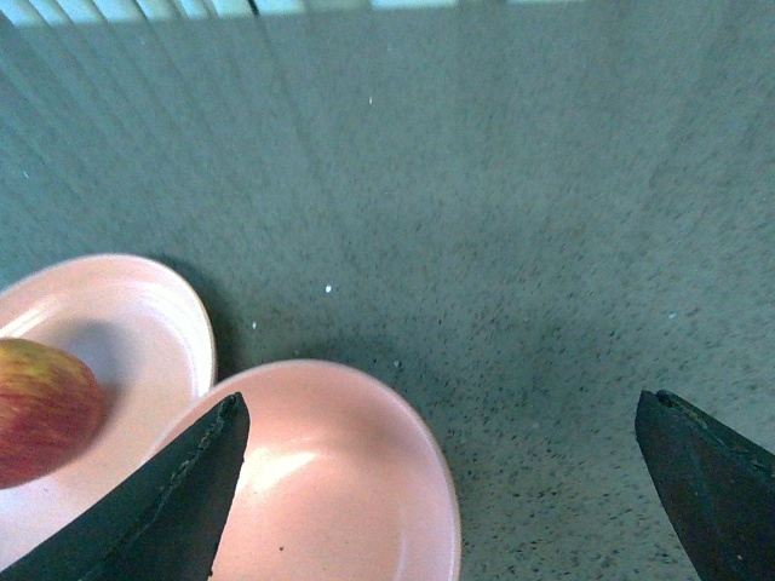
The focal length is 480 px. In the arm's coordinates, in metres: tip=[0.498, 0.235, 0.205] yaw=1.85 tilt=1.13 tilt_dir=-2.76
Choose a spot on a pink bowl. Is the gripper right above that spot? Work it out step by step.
Pink bowl: at (352, 485)
Spot straight below the gripper: (474, 521)
Error right in the image ≈ -0.056 m
Error up in the image ≈ 0.017 m
Image right, in the arm's axes = (cos(yaw), sin(yaw)) = (cos(1.85), sin(1.85)) = (-0.276, 0.961)
Image up, in the arm's axes = (-sin(yaw), cos(yaw)) = (-0.961, -0.276)
Move = error right × image right + error up × image up = -0.056 × (-0.276, 0.961) + 0.017 × (-0.961, -0.276) = (-0.001, -0.059) m
New position = tip + move = (0.498, 0.235) + (-0.001, -0.059) = (0.497, 0.176) m
Distance to move = √((-0.001)² + (-0.059)²) = 0.059 m
Lined up (within 0.02 m)? 0.059 ≥ 0.02, so no
